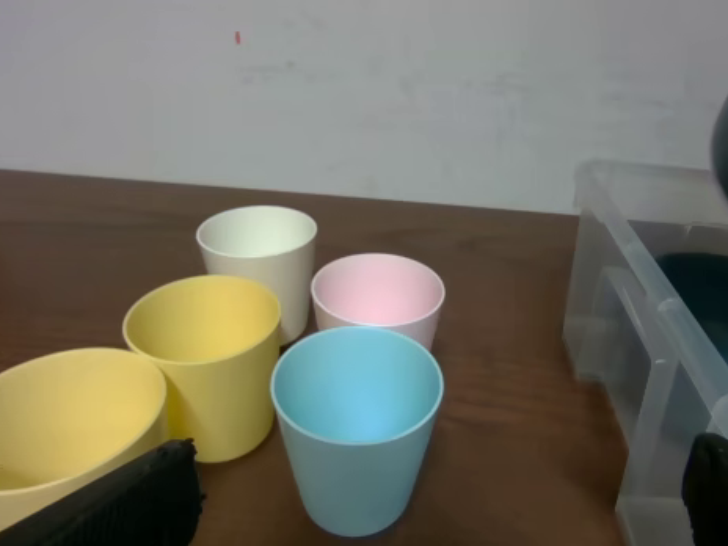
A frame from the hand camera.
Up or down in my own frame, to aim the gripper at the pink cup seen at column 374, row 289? down
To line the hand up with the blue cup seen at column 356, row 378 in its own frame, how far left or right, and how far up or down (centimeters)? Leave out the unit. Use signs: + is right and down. [-4, 10]
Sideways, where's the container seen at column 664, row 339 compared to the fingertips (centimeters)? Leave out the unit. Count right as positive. 11
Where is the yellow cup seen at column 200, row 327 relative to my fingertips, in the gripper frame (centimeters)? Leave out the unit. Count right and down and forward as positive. [-14, 9, 20]
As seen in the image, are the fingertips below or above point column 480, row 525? Above.
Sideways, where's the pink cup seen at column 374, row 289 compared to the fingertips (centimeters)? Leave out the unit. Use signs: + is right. -4
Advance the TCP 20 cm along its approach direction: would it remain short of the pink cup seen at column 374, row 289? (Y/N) Y.
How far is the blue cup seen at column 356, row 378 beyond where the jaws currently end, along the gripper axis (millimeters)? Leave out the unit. 157
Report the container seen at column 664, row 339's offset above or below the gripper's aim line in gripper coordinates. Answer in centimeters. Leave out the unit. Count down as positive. 5
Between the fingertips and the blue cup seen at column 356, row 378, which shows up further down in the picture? The fingertips.
